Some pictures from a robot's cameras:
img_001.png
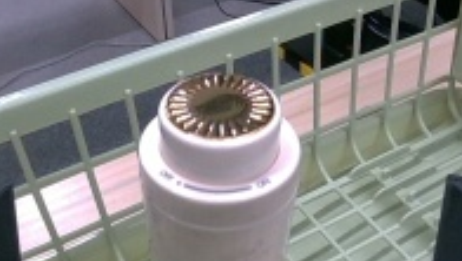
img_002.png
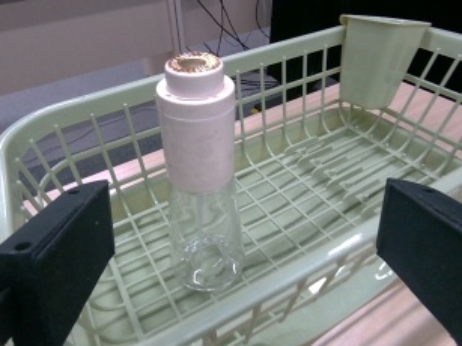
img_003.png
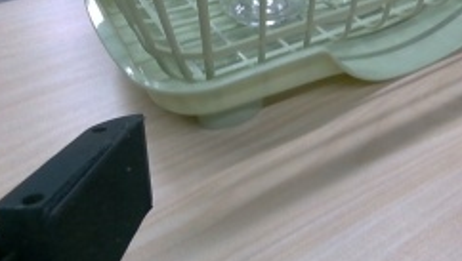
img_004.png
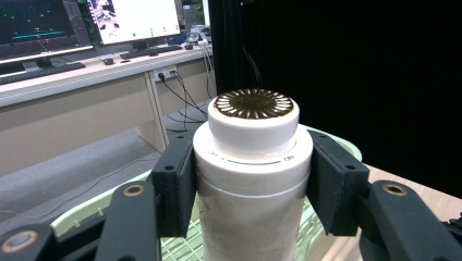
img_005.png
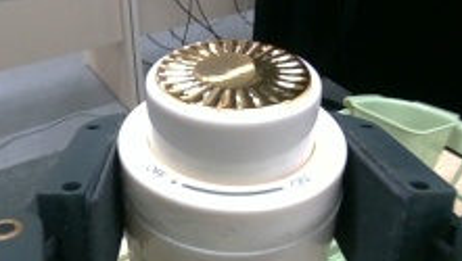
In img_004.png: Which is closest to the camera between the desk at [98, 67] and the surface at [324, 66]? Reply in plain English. It's the surface at [324, 66].
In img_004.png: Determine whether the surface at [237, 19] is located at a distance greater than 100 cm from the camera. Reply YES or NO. YES
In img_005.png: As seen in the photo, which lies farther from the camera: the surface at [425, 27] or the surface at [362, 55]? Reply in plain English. The surface at [362, 55].
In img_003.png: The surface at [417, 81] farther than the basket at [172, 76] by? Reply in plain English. My estimate is 3.8 cm.
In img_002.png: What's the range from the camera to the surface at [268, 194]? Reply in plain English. Approximately 35.3 cm.
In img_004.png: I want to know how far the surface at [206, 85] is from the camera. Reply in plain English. The surface at [206, 85] sits about 184.2 cm away.
